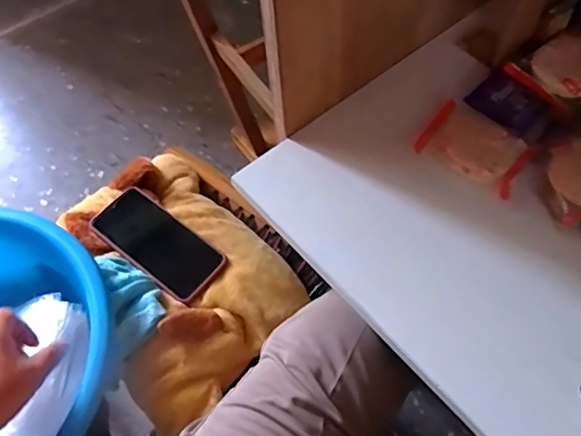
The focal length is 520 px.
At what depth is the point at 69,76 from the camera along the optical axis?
1.286m

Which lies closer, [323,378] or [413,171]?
[323,378]

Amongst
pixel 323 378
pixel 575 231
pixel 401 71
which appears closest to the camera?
pixel 323 378

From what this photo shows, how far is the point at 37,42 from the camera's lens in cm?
137.8

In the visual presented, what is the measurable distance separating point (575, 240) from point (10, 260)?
2.032ft

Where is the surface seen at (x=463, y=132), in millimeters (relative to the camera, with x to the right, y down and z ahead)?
(193, -96, 595)

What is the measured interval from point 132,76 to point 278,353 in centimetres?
104.4

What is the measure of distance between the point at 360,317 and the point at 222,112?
78.7cm

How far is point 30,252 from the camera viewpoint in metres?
0.604

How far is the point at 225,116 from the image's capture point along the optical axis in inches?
46.49

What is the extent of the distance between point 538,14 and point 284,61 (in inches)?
12.45

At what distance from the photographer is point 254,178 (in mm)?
581

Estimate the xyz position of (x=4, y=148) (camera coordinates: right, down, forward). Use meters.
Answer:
(-0.651, -0.159, 1.152)

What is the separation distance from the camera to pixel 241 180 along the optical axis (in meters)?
0.578

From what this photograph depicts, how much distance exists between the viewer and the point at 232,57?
83.8cm

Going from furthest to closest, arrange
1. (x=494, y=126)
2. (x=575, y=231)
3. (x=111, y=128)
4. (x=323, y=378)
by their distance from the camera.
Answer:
(x=111, y=128), (x=494, y=126), (x=575, y=231), (x=323, y=378)

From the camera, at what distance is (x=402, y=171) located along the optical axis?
0.588 m

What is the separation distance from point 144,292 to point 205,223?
0.123m

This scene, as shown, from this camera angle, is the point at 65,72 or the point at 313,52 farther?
the point at 65,72

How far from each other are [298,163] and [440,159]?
155 millimetres

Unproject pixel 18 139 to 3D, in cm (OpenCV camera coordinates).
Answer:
(-62.6, -18.2, 116.9)

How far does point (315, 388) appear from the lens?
0.458 meters
